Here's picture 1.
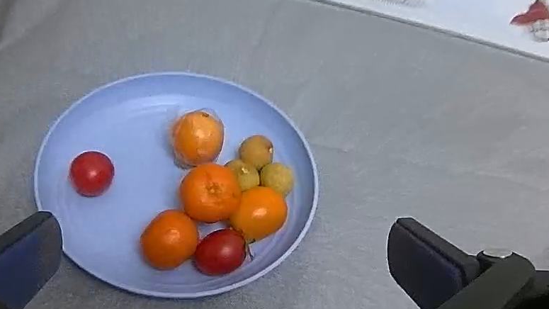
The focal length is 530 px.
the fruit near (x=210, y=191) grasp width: 39 millimetres
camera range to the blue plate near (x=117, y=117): 405 millimetres
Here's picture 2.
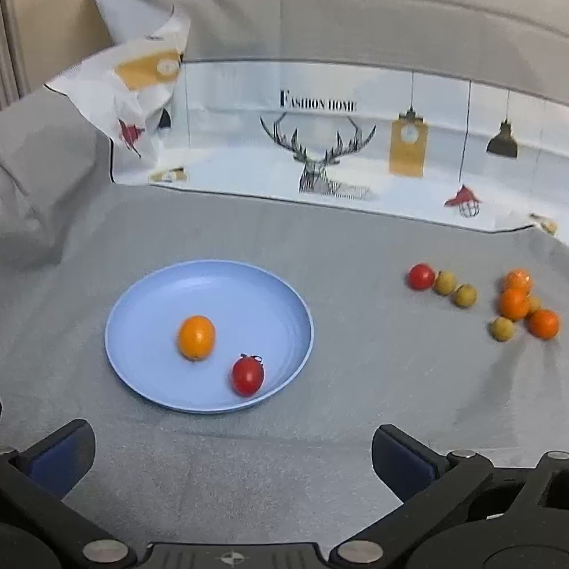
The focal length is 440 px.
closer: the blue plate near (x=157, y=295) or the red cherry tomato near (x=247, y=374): The red cherry tomato
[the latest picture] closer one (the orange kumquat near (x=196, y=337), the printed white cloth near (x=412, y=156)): The orange kumquat
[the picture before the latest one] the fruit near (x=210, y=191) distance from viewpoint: 319 millimetres
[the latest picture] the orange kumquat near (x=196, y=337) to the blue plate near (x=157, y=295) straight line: 90 millimetres
